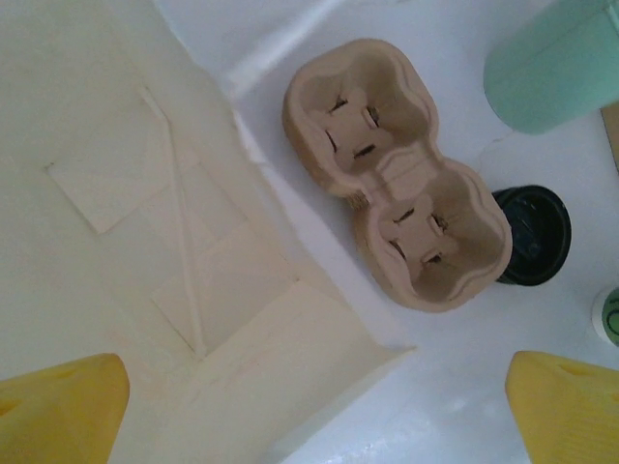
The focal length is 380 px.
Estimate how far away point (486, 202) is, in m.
0.29
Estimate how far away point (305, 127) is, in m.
0.27
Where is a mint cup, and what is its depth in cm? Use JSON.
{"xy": [556, 63], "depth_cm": 30.5}
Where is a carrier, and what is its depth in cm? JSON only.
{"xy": [397, 174], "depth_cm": 27.9}
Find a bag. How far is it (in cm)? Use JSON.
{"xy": [115, 194], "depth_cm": 32.0}
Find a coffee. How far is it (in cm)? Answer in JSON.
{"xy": [533, 232], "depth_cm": 35.4}
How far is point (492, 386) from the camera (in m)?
0.36
